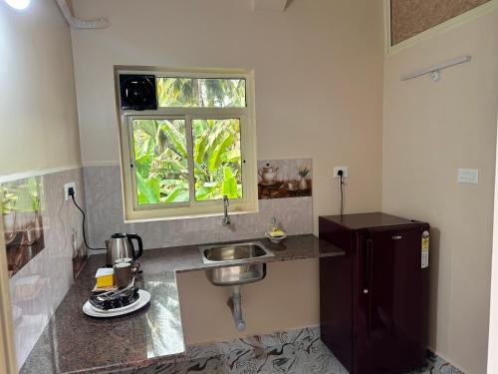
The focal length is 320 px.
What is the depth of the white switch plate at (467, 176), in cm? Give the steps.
Edges: (457, 176), (478, 176)
Physical size ≈ 13.1 cm
Size in pixels = 478 − 457 = 21 px
Depth = focal length × physical size ÷ size in pixels = 320 × 13.1 ÷ 21 = 199.6 cm
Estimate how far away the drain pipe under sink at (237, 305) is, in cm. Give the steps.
Edges: (233, 286), (239, 330)
Physical size ≈ 32.2 cm
Size in pixels = √((239 − 233)² + (330 − 286)²) = 44 px
Depth = focal length × physical size ÷ size in pixels = 320 × 32.2 ÷ 44 = 234.2 cm
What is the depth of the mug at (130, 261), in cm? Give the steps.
Edges: (114, 260), (142, 271)
Physical size ≈ 15.4 cm
Size in pixels = √((142 − 114)² + (271 − 260)²) = 30 px
Depth = focal length × physical size ÷ size in pixels = 320 × 15.4 ÷ 30 = 164.3 cm
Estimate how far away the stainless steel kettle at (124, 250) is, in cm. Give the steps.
Edges: (106, 249), (143, 249)
Physical size ≈ 22.3 cm
Size in pixels = 143 − 106 = 37 px
Depth = focal length × physical size ÷ size in pixels = 320 × 22.3 ÷ 37 = 192.9 cm
